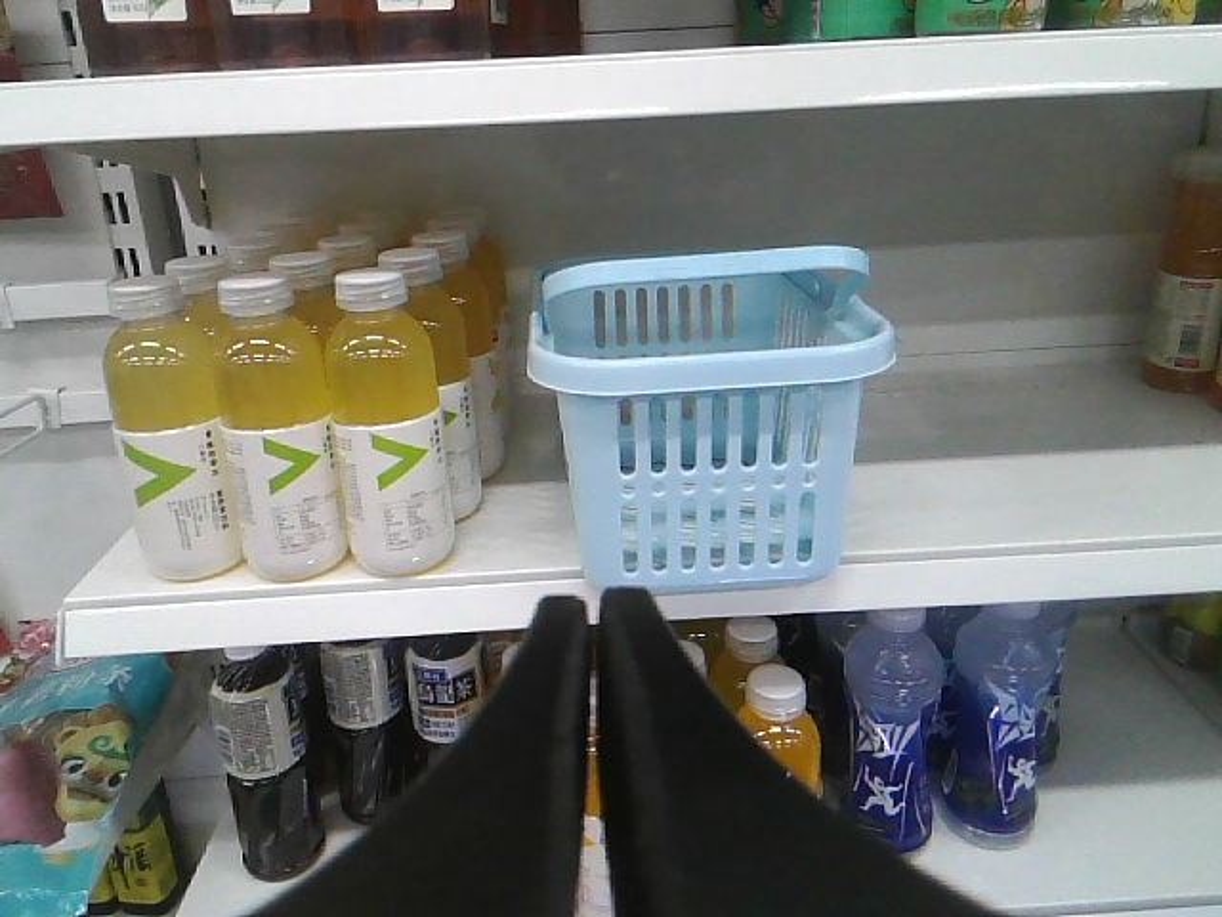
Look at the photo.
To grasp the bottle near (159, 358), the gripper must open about six centimetres.
